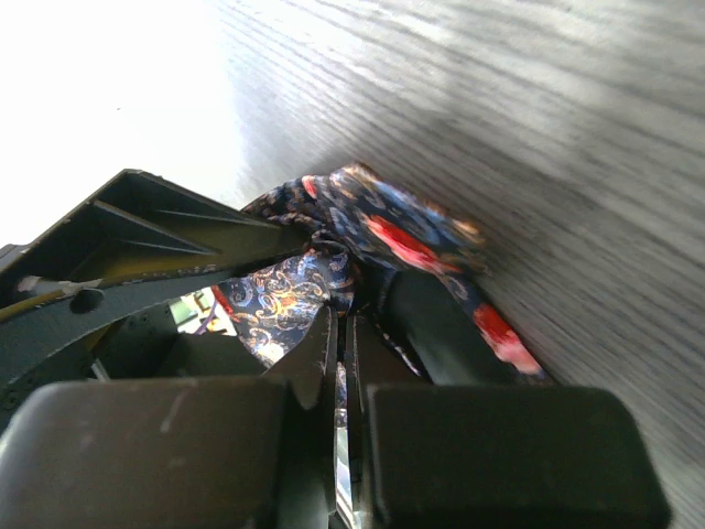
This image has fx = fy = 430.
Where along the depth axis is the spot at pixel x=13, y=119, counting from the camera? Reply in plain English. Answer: It's about 662 millimetres away.
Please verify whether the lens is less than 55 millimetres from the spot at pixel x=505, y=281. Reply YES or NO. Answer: NO
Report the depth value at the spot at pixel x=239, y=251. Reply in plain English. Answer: The depth is 155 millimetres.
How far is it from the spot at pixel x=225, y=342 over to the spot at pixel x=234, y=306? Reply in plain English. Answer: Approximately 58 millimetres.
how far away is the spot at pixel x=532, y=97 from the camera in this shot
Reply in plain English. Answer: 67 millimetres, roughly.
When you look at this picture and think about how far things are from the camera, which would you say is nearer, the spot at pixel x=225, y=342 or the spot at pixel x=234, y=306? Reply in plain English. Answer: The spot at pixel x=234, y=306 is the nearer one.
